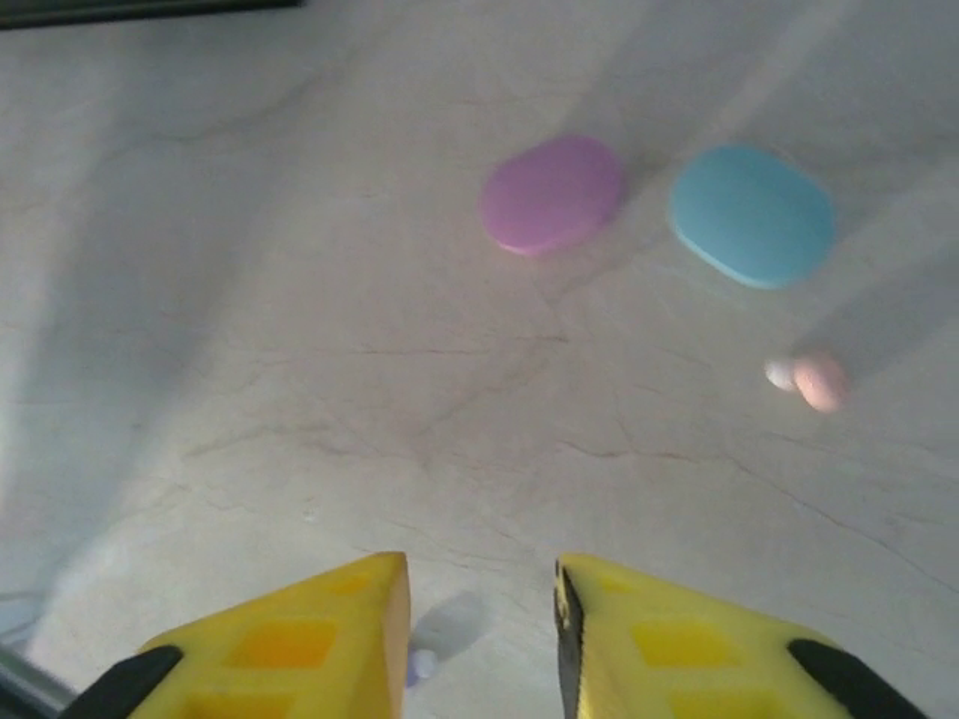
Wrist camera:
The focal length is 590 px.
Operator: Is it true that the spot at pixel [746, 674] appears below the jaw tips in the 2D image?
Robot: Yes
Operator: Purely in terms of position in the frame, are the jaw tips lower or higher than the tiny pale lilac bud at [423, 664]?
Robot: Higher
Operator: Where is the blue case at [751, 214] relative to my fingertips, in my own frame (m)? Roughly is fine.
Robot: Right by 0.10 metres / up by 0.03 metres / forward by 0.15 metres
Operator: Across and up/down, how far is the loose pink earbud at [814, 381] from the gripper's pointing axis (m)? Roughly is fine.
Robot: Right by 0.13 metres / down by 0.03 metres
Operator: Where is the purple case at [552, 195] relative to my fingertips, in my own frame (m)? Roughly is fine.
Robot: Right by 0.03 metres / up by 0.03 metres / forward by 0.18 metres
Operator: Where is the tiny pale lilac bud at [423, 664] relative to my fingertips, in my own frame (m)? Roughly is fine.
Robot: Left by 0.03 metres / down by 0.18 metres / forward by 0.12 metres
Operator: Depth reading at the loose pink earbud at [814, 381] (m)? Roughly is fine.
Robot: 0.22 metres
